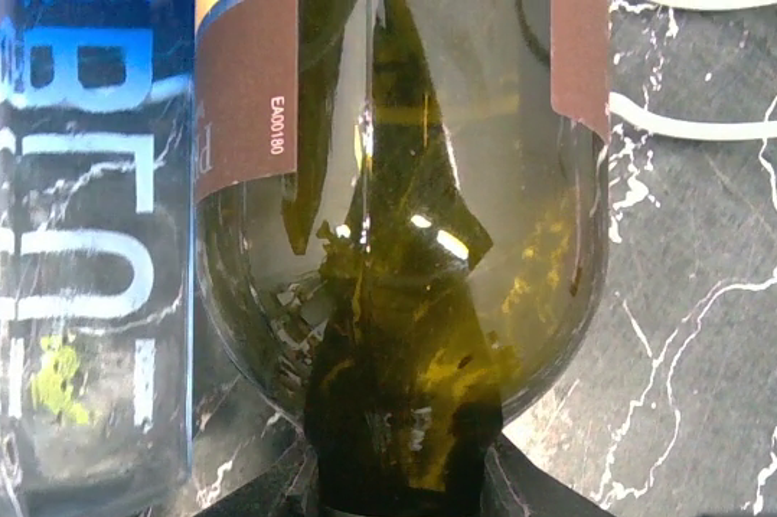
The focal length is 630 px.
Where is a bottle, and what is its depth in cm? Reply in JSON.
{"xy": [400, 115], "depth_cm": 9.4}
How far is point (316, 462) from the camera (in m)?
0.112
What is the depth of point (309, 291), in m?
0.101
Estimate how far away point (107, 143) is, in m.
0.145
